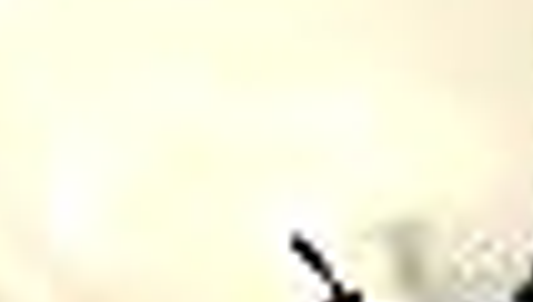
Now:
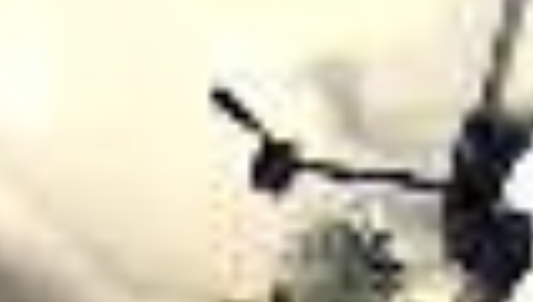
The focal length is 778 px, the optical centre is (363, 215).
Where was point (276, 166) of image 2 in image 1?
out of view
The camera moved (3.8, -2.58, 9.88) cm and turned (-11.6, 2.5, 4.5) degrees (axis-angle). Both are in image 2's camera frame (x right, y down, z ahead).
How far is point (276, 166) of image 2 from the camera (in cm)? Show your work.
Match in image 1: out of view, so can't triangulate
Estimated depth ≈ 129.3 cm
